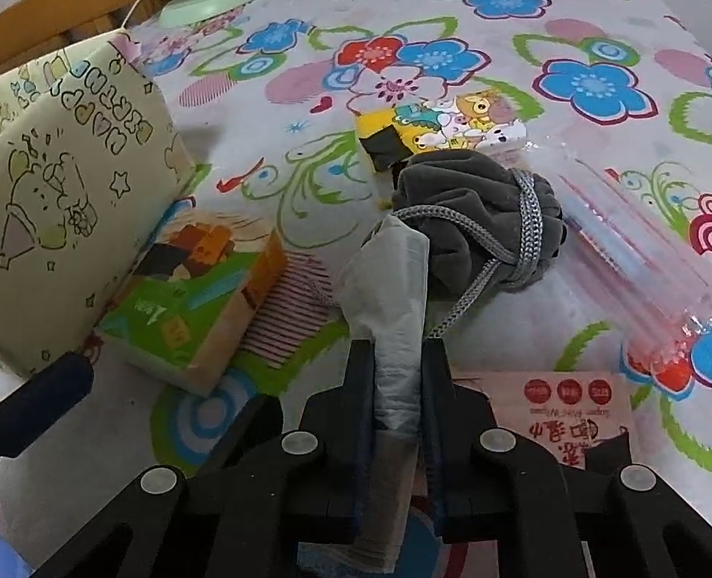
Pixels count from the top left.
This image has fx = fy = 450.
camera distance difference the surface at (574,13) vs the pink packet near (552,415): 19.0 cm
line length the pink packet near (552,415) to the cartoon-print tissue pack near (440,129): 13.5 cm
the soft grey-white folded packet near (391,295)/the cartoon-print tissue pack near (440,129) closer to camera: the soft grey-white folded packet
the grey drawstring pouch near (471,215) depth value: 13.8 cm
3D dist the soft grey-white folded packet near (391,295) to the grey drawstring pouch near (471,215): 4.1 cm
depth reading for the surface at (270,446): 8.3 cm
